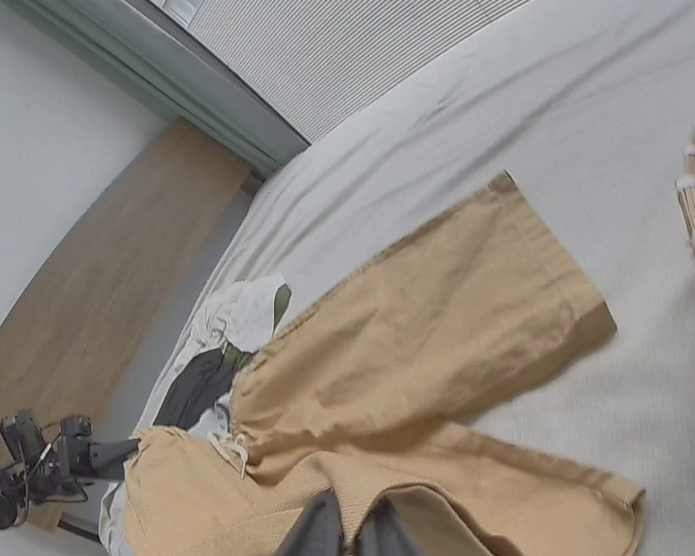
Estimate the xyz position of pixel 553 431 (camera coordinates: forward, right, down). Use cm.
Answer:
(19.2, 13.4, 9.7)

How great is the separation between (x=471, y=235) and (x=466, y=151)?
0.635 ft

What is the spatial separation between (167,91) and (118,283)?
0.777 m

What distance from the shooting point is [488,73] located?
1.928 ft

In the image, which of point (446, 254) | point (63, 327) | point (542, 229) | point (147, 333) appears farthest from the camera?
point (147, 333)

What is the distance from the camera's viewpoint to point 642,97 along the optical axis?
28.5cm

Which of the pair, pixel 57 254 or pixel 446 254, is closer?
pixel 446 254

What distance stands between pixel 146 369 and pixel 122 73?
1.170 m

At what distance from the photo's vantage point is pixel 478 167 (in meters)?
0.421

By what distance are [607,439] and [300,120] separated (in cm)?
144.6

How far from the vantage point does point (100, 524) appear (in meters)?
0.634

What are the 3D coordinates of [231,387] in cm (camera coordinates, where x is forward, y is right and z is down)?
(52.6, -18.7, 17.3)

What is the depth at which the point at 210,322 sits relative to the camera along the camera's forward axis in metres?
0.687

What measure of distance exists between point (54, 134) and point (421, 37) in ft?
4.314

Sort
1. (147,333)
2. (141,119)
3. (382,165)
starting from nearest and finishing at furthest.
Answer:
1. (382,165)
2. (147,333)
3. (141,119)

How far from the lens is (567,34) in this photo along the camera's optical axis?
0.472 metres

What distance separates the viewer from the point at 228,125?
4.297 feet

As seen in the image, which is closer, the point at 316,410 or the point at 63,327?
the point at 316,410

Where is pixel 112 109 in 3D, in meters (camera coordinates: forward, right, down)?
(1.181, -0.937, -0.695)

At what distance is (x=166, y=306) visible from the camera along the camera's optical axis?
110.2 centimetres

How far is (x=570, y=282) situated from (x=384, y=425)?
7.21 inches

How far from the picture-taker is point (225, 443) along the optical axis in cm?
38.3

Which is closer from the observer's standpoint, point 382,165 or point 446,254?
point 446,254
